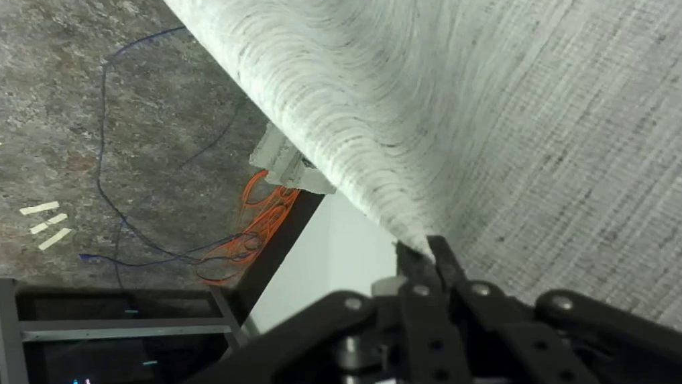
Input: Can you estimate how far the spot at [212, 252] is from the spot at [227, 130], in meters? A rough figure will do.
Output: 0.6 metres
Input: Depth of the spot at [127, 205] from the viewer, in meters? A rough figure will do.
Output: 1.6 metres
Input: 5 metres: is the spot at [212, 252] farther than that from the camera?
Output: Nope
Input: How far apart, point to point, are the spot at [265, 150] and the spot at [275, 204], in meters? A rough figure will do.
Output: 0.3 metres
Input: distance camera the spot at [275, 204]
Answer in meters. A rough figure will do.
Output: 2.0 metres
Input: Depth to the spot at [265, 150], please. Answer in meters. A rough figure will do.
Output: 1.8 metres
Input: Need depth of the spot at [227, 130] from the camera. Answer in meters. A rough figure will do.
Output: 1.7 metres
